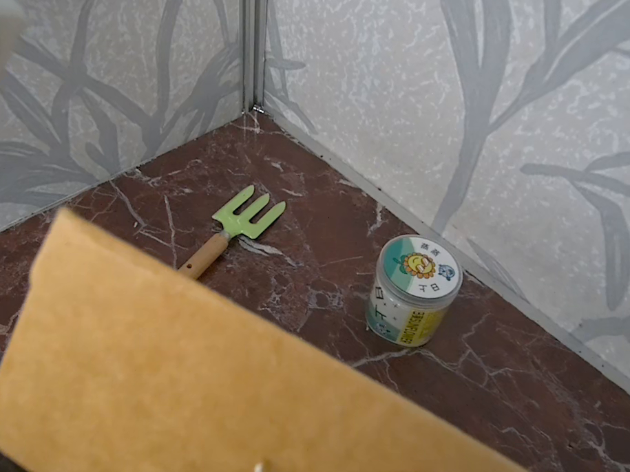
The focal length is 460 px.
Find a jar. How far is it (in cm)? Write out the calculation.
Location: (420, 277)
Edges: (376, 275), (448, 307)
Span in the image = √((448 - 376)² + (307 - 275)²) = 79 px
True span ≈ 7.5 cm
Distance from the camera = focal length · true span / span in the image = 460 · 7.5 / 79 = 43.7 cm
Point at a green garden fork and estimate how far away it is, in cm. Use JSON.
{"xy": [237, 223], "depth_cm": 61.6}
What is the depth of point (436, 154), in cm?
59.9
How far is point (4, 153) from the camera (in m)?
0.624
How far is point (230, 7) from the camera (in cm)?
71.2
